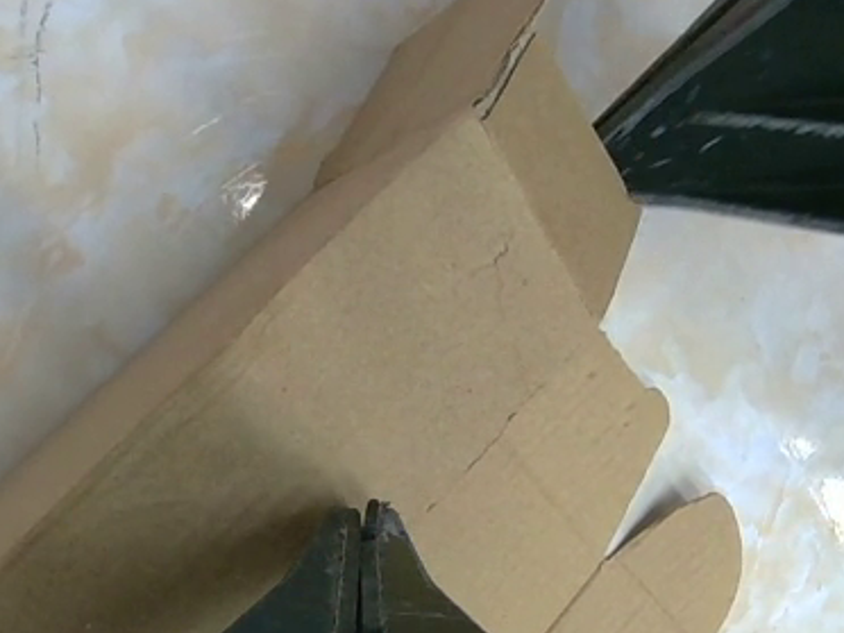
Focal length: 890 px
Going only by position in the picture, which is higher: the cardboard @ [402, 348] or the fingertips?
the cardboard @ [402, 348]
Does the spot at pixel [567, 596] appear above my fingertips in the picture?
no
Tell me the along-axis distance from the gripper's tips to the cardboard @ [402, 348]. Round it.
1 inch
